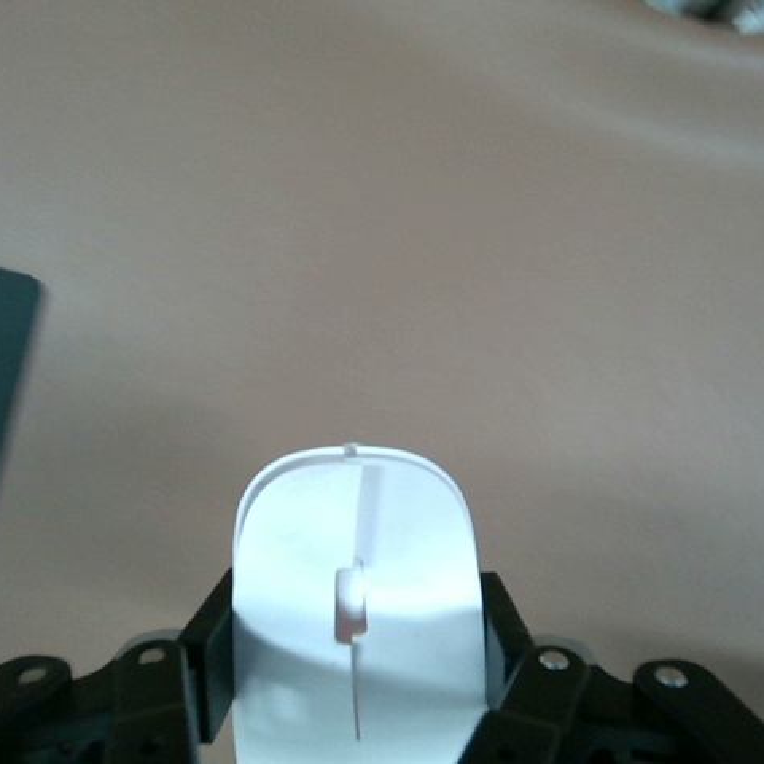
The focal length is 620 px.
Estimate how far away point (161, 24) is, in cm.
34.6
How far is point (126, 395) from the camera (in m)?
0.346
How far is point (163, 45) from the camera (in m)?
0.346
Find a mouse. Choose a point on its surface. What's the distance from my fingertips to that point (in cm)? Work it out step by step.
Where the fingertips would meet: pixel (364, 622), depth ≈ 16.4 cm
Mouse: pixel (360, 648), depth ≈ 13.5 cm
Ahead = object depth − fingertip depth = 13.5 − 16.4 = -2.9 cm
Right of the fingertips ≈ 0.1 cm
Down from the fingertips ≈ -0.5 cm
Total distance = √(ahead² + right² + down²) = √((-2.9)² + 0.1² + (-0.5)²) = 2.9 cm
